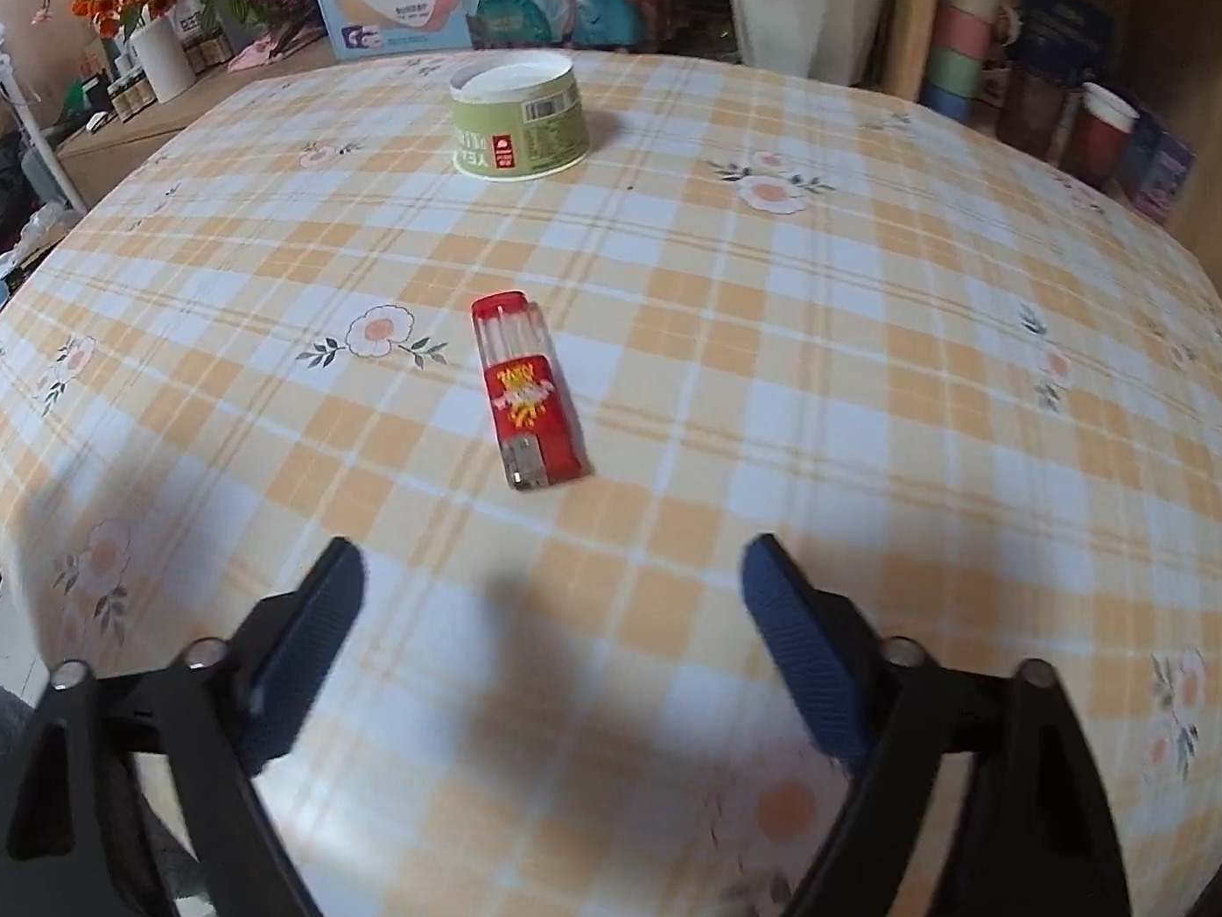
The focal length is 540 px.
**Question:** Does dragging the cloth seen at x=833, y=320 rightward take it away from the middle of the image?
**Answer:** yes

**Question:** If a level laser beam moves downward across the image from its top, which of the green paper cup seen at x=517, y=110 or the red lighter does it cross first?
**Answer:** the green paper cup

